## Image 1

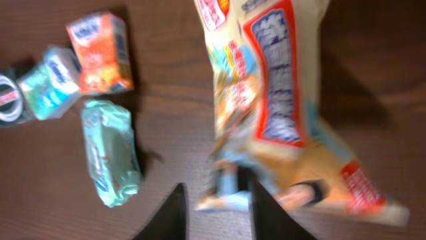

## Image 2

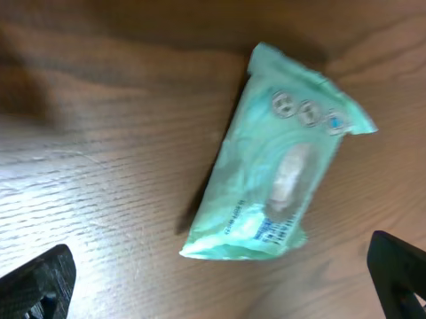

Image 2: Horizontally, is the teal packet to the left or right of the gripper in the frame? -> Right
